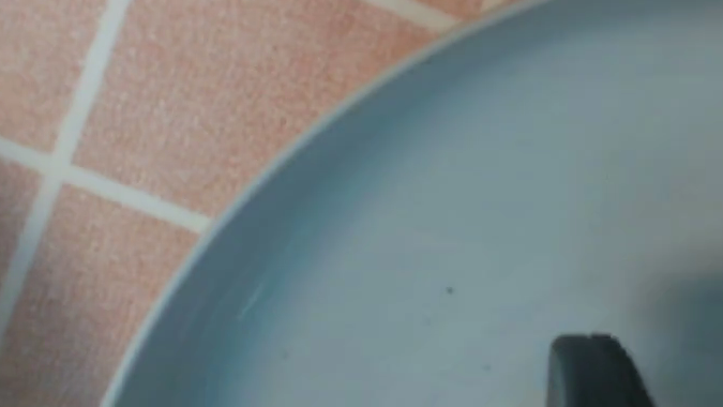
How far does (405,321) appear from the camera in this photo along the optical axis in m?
0.142

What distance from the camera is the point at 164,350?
0.133 metres

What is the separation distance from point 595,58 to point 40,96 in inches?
3.06

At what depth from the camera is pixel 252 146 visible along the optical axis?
0.141 meters

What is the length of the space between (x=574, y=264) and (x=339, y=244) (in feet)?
0.113

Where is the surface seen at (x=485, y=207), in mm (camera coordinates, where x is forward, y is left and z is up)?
(139, -18, -1)

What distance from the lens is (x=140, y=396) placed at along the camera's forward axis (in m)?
0.134

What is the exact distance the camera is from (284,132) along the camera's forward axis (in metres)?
0.140

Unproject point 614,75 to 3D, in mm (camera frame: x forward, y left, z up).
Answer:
(132, -34, 17)

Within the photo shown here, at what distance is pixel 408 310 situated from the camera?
14.2 cm

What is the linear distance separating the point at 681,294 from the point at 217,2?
7.9 centimetres

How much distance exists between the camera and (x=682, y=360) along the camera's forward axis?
145mm

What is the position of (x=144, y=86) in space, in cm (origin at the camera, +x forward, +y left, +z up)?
(13.8, 3.1, 1.7)

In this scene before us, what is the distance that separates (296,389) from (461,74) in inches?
2.07

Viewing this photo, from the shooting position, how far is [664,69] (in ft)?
0.432

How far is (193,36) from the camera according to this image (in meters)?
0.137

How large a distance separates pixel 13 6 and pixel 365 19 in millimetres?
49

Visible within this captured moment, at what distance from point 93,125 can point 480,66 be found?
56mm
